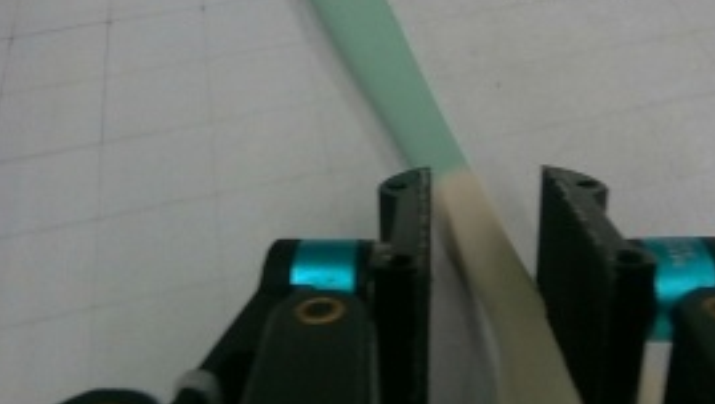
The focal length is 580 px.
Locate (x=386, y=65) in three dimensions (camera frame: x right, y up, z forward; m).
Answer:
(0.007, 0.032, 0.133)

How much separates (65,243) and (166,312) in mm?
28

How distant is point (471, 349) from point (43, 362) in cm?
7.7

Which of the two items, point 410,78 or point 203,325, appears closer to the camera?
point 203,325

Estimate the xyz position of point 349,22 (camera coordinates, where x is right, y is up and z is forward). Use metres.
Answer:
(-0.001, 0.043, 0.141)

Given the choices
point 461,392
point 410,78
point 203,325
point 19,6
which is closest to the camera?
point 461,392

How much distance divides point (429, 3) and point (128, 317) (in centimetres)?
10.2

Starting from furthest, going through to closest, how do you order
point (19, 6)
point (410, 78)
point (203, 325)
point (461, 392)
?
point (19, 6)
point (410, 78)
point (203, 325)
point (461, 392)

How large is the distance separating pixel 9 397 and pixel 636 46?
0.15 m

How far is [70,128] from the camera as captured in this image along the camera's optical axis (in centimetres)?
13.9

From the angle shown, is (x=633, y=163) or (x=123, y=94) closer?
(x=633, y=163)

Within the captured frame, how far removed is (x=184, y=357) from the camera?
10.8 centimetres

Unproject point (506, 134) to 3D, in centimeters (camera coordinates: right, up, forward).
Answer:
(3.3, 1.5, 12.6)

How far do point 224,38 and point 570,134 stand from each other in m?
0.09

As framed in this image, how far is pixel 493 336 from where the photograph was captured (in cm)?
9.0

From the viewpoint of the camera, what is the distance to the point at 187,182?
128 mm

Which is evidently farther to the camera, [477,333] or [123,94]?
[123,94]

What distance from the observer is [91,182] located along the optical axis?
130mm

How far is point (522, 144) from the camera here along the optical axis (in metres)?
0.12

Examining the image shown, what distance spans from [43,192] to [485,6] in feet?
0.37

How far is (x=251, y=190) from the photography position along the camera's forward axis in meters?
0.12

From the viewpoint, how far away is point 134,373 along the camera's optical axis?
108 millimetres

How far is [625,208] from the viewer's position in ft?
0.37
